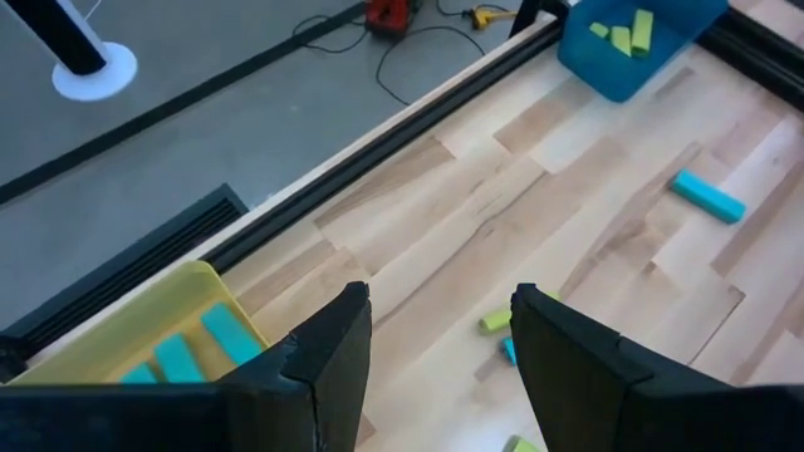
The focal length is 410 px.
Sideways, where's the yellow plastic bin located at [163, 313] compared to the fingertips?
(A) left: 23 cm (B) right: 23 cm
(A)
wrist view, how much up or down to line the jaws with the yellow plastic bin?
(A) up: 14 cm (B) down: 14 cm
(B)
